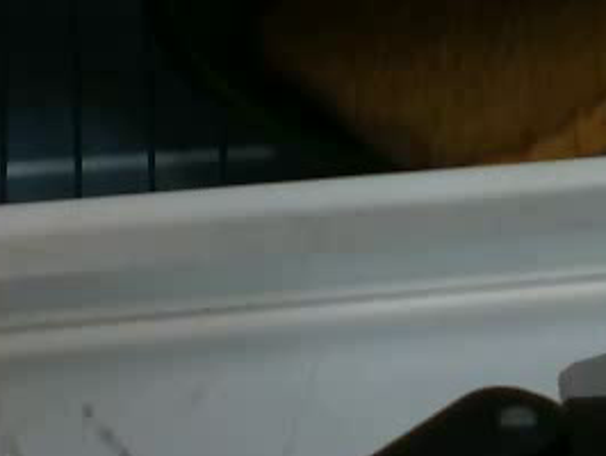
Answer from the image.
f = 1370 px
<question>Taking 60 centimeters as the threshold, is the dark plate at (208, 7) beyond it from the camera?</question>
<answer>no</answer>
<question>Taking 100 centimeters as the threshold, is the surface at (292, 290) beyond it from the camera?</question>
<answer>no</answer>
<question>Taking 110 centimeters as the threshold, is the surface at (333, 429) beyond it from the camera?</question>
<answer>no</answer>
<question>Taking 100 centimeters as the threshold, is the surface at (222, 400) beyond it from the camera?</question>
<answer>no</answer>
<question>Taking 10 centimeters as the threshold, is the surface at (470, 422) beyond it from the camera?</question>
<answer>yes</answer>
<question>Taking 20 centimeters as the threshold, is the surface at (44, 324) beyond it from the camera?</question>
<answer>yes</answer>
